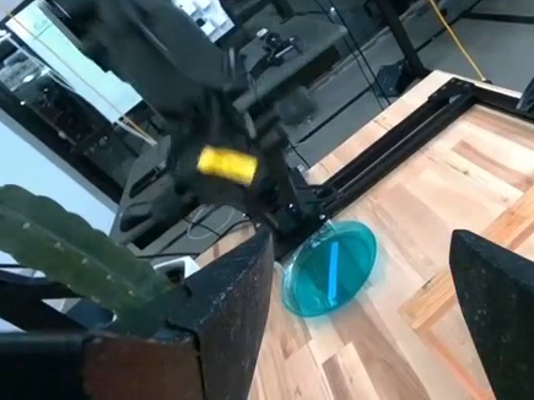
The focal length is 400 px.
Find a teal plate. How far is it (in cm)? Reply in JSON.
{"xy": [330, 269], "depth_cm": 56.6}
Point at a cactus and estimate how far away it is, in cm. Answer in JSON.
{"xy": [41, 233], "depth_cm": 40.6}
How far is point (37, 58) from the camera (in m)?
2.928
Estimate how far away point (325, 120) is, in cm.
307.4
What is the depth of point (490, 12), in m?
2.961
